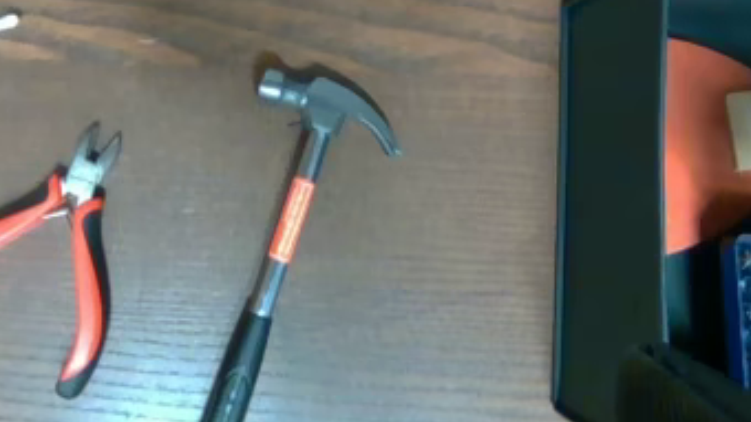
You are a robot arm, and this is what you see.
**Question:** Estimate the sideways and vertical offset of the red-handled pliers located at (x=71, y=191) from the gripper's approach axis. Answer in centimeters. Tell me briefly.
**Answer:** The gripper should go 8.3cm left and 8.6cm down.

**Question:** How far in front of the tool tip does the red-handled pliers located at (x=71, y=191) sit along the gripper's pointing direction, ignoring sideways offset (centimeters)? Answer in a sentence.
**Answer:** The approach-axis offset between the TCP and the red-handled pliers located at (x=71, y=191) is 18.7cm.

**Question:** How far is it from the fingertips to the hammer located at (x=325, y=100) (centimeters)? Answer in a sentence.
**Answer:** Distance from the claw tips to the hammer located at (x=325, y=100) is estimated at 21.9cm.

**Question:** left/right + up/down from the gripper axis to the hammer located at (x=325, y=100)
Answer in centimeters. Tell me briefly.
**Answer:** Move 2.4cm right and 5.5cm down.

